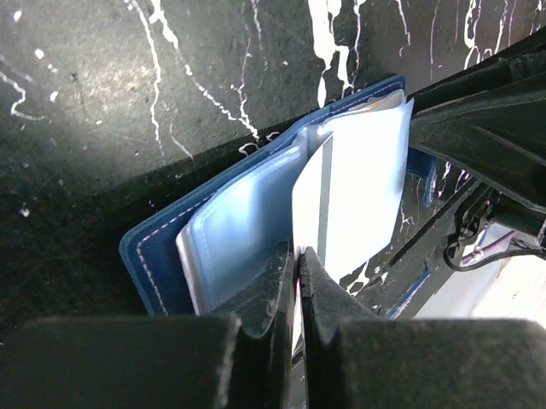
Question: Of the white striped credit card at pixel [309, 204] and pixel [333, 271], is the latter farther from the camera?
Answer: Yes

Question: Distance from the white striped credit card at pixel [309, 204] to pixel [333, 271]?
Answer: The actual distance between pixel [333, 271] and the white striped credit card at pixel [309, 204] is close to 0.05 metres.

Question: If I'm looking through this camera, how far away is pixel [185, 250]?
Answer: The depth of pixel [185, 250] is 0.11 metres.

